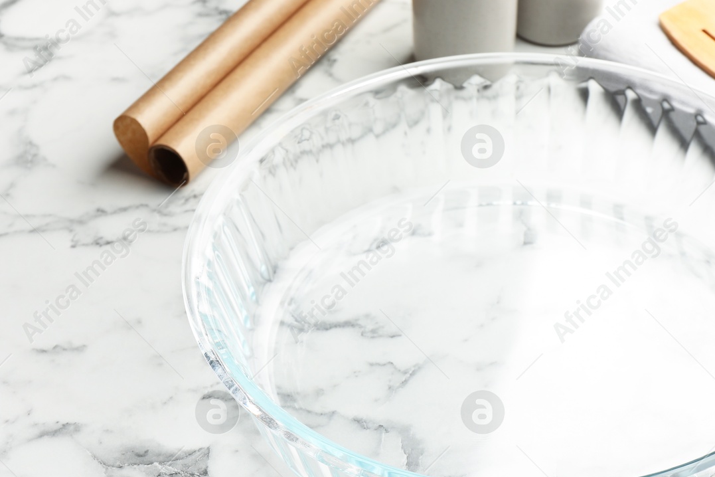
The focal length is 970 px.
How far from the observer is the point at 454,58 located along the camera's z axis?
2.29 ft

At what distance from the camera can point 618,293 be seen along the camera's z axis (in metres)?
0.65

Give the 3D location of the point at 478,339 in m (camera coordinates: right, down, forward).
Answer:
(0.08, 0.07, 0.63)

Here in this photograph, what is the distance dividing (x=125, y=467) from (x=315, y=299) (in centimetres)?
17

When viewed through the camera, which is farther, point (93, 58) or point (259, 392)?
point (93, 58)

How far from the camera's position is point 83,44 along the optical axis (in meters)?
0.88

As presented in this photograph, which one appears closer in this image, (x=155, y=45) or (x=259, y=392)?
(x=259, y=392)

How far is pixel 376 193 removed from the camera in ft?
2.41

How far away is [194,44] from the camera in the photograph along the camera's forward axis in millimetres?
869

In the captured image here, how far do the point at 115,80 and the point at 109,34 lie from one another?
7cm

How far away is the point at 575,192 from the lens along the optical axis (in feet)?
2.38

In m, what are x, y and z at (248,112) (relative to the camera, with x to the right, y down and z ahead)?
(-0.08, -0.10, 0.76)

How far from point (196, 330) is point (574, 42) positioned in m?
0.47

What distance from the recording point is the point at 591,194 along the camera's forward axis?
722mm

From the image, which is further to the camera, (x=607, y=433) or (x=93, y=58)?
(x=93, y=58)

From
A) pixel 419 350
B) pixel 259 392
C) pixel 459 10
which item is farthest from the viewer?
pixel 459 10

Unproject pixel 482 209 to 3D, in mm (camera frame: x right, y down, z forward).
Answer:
(92, -21, 718)

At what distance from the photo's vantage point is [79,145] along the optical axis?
79 centimetres

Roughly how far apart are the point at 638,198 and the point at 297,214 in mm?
252

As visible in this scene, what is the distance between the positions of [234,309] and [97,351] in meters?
0.10

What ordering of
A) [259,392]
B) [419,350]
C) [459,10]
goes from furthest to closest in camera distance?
[459,10] > [419,350] > [259,392]

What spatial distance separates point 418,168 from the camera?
0.74 metres

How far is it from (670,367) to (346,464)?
0.24m
